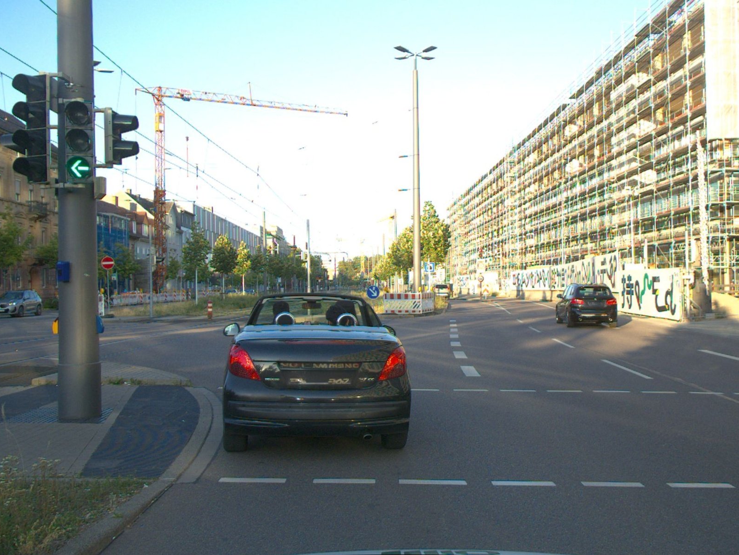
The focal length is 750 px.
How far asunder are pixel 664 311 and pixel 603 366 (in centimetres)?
1914

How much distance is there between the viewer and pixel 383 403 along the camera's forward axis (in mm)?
6145

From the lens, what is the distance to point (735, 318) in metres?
29.4

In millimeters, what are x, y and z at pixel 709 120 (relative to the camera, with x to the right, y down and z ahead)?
(21842, -9630, 47012)

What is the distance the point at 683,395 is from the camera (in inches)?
415

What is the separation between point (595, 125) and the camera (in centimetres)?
7262

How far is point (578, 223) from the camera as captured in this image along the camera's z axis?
75656mm

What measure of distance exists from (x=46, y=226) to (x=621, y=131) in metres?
56.1

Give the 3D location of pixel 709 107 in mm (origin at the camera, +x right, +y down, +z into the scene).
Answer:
(21828, -10434, 46987)

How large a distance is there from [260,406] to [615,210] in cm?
6860

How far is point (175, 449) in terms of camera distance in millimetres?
6922

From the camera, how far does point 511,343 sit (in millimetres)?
19651

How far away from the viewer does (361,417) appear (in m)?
6.08

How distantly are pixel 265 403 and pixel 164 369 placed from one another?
801 centimetres

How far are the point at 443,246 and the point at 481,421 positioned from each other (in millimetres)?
32948

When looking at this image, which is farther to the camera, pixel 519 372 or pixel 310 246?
pixel 310 246

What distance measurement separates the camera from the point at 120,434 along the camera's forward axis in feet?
24.7

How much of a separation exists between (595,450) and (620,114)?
66.4m

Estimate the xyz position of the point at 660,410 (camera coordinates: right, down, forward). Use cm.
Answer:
(364, 158, 919)

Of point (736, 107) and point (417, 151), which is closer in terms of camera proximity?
point (417, 151)

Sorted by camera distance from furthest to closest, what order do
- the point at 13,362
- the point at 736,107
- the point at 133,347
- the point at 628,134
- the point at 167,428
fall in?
the point at 628,134
the point at 736,107
the point at 133,347
the point at 13,362
the point at 167,428

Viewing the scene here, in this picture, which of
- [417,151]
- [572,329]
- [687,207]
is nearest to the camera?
[572,329]

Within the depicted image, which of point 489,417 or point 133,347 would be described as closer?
point 489,417
